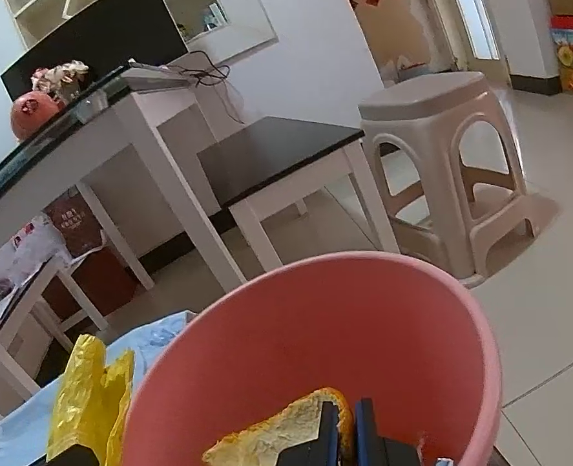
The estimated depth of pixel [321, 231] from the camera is 1.511 m.
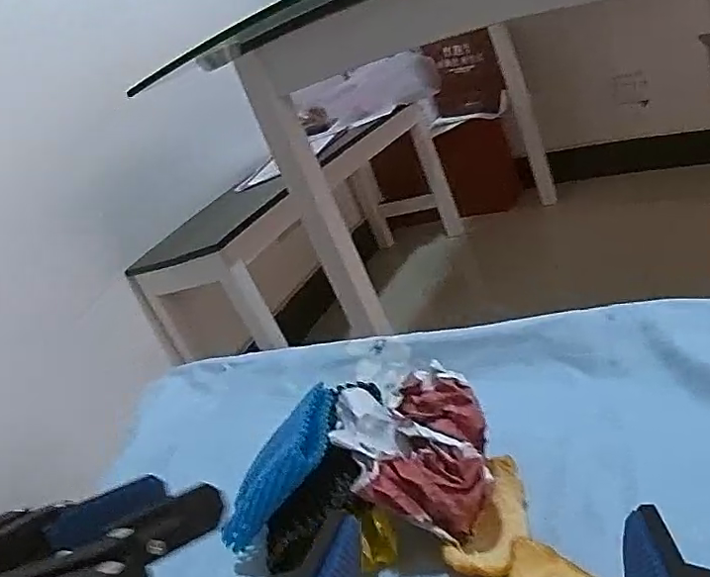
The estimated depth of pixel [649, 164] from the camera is 1.689 m.
